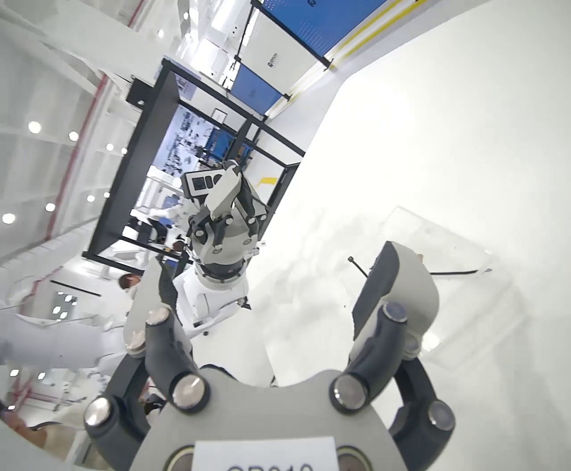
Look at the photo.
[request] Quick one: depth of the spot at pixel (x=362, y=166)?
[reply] about 34.2 cm
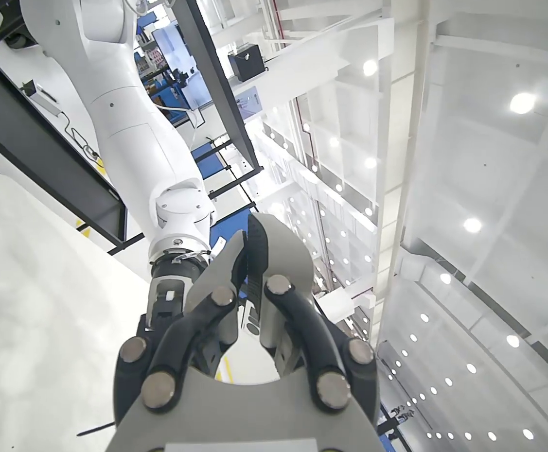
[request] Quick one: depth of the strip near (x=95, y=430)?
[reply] about 29.3 cm
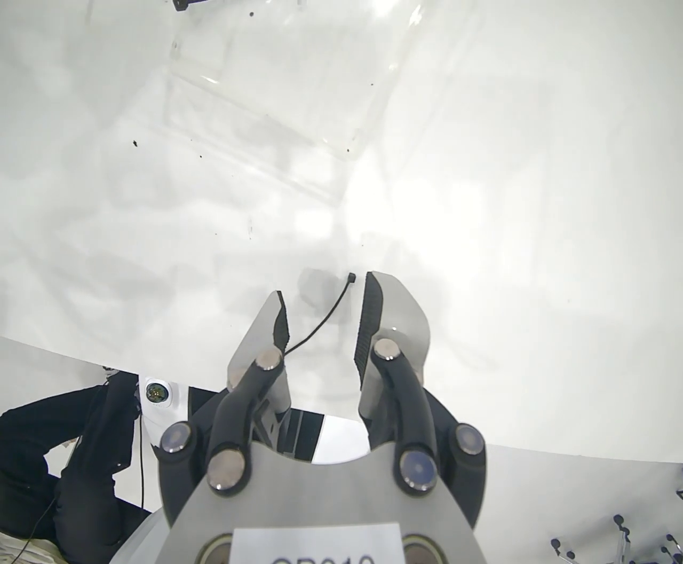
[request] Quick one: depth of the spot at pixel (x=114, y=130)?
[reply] about 12.1 cm
